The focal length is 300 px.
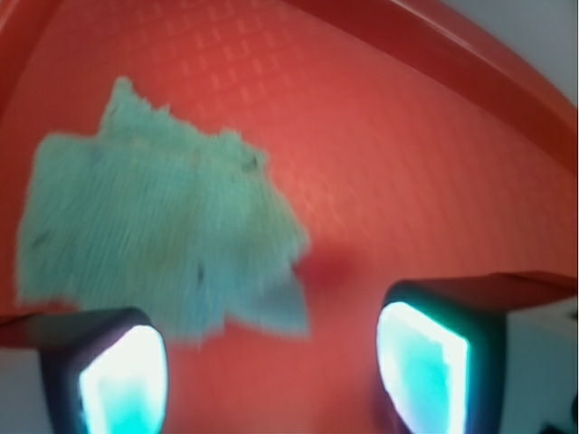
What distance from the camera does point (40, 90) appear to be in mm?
96

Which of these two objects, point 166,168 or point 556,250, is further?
point 556,250

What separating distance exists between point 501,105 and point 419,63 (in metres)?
0.038

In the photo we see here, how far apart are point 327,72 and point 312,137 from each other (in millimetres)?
24

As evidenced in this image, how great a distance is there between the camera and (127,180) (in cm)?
9.7

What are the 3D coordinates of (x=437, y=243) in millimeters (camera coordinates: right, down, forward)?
(62, 9, 112)

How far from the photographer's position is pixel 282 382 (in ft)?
0.353

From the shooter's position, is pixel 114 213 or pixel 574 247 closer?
pixel 114 213

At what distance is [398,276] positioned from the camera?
4.37 inches

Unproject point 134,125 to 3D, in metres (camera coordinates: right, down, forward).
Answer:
(-0.046, -0.032, 0.096)

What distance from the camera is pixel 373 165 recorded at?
109 millimetres

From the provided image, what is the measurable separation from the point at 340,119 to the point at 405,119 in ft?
0.083

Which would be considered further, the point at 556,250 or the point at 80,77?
the point at 556,250

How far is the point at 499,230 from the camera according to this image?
4.53 inches

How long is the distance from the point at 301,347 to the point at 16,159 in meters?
0.120

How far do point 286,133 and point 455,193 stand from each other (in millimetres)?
69

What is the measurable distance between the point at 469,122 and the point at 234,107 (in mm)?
91

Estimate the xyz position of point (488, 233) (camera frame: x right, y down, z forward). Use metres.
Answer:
(0.085, 0.005, 0.115)

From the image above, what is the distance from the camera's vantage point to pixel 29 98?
95 millimetres

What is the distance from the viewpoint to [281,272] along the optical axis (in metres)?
0.105

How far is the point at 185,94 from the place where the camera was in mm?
101
